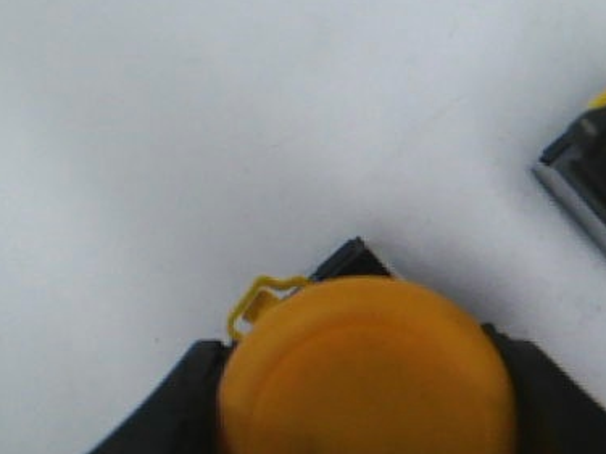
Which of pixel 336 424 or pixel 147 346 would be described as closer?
pixel 336 424

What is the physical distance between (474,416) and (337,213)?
0.255 ft

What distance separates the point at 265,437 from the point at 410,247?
0.077m

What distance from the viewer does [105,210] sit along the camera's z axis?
0.576 ft

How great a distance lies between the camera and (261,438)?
101 millimetres

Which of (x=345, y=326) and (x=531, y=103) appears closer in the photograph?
(x=345, y=326)

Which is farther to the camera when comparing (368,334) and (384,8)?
(384,8)

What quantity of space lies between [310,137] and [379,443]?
8.6 cm

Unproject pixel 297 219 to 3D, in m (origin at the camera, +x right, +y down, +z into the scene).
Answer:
(-0.001, -0.002, 0.171)

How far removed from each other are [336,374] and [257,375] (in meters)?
0.010

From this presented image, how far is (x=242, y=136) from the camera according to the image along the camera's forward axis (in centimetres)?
17.2

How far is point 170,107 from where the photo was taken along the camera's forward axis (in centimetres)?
17.3

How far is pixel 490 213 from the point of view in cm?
16.7

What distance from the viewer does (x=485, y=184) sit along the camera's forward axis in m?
0.167

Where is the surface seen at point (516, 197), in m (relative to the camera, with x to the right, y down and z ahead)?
(0.046, -0.006, 0.166)

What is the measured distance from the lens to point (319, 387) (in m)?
0.100

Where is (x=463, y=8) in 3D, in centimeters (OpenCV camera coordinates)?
(3.4, -4.6, 16.6)

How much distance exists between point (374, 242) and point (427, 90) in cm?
3.4

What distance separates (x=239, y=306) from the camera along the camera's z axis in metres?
0.165

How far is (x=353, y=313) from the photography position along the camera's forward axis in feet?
0.331

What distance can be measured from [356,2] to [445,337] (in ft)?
0.303
